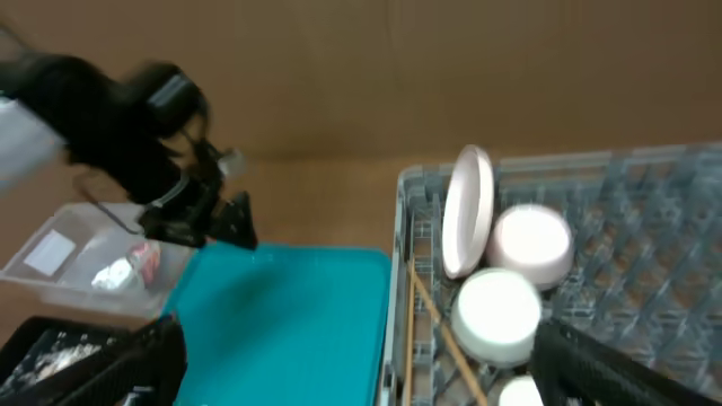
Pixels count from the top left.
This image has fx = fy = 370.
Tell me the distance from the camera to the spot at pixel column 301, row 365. 548mm
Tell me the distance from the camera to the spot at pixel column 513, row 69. 618mm
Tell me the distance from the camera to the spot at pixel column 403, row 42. 623mm
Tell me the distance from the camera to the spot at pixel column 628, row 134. 665mm
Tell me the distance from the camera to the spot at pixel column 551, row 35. 565mm
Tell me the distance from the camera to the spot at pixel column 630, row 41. 548mm
